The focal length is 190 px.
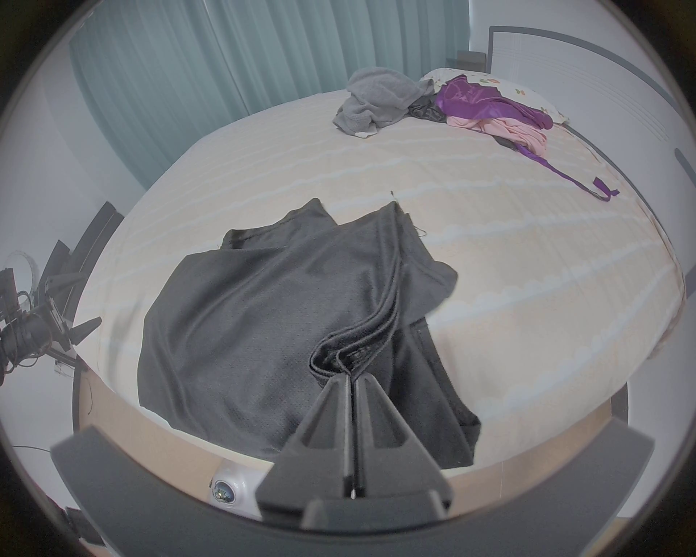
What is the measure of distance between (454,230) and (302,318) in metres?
0.17

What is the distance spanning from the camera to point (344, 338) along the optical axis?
4.47 inches

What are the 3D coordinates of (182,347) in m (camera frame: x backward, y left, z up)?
(-0.124, 0.142, -0.059)

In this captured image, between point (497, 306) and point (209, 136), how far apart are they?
60.90 inches

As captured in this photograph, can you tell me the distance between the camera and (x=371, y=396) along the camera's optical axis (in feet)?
0.22

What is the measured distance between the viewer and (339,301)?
5.05 inches

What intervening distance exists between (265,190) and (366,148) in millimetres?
185

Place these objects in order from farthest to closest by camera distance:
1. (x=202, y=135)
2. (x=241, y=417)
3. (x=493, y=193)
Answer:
(x=202, y=135), (x=493, y=193), (x=241, y=417)

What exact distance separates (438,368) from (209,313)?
0.608ft

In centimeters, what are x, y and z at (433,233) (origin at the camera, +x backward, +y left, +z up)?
(-17.5, -8.5, 4.5)

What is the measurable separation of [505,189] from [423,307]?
219 millimetres

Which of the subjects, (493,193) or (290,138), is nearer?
(493,193)

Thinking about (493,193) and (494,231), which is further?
(493,193)

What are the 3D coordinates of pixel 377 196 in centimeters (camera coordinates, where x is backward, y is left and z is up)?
(-21.4, -3.6, 9.9)

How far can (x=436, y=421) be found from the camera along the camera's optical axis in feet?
0.28

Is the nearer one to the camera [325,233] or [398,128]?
[325,233]

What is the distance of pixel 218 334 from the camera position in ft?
0.42

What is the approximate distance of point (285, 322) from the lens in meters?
0.13

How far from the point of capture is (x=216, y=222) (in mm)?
254

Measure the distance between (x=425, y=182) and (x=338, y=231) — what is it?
0.14m

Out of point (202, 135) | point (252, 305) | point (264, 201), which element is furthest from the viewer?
point (202, 135)

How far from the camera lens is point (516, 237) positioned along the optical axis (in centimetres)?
15.5

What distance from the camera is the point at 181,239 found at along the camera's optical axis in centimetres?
25.8
